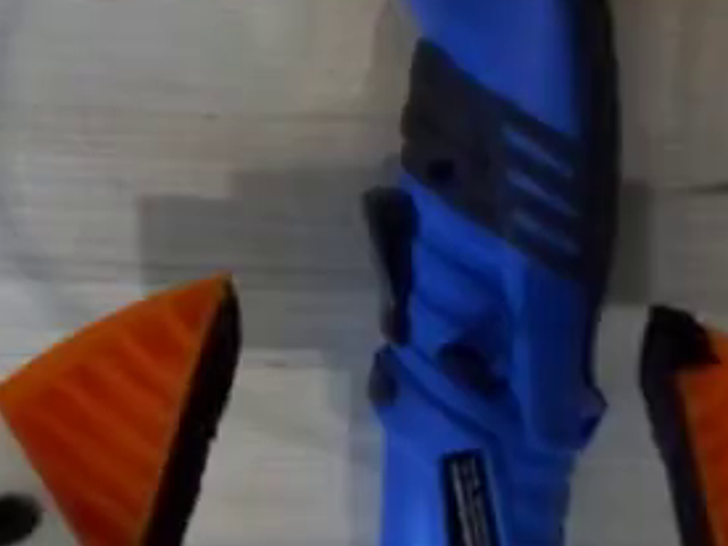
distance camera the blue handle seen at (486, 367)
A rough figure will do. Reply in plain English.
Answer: Roughly 21 cm.
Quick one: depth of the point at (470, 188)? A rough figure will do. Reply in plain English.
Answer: About 19 cm from the camera.
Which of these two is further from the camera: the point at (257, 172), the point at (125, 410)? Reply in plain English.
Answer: The farther one is the point at (257, 172).
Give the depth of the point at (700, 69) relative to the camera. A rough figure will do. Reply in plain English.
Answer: Close to 22 cm.
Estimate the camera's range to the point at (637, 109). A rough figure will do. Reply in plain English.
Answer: Approximately 22 cm.
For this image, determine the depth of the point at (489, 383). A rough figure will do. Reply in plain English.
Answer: 21 cm, roughly.
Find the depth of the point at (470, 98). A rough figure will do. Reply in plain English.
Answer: I'd estimate 19 cm.
